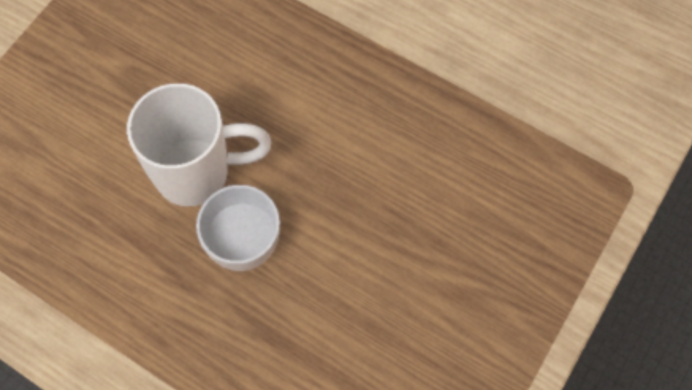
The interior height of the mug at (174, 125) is 9.7 cm.
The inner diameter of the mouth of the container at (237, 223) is 6.6 cm.
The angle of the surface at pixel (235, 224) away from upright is 90°.
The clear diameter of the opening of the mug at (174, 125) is 7.2 cm.
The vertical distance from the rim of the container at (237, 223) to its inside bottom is 3.1 cm.
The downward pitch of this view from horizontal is 69°.
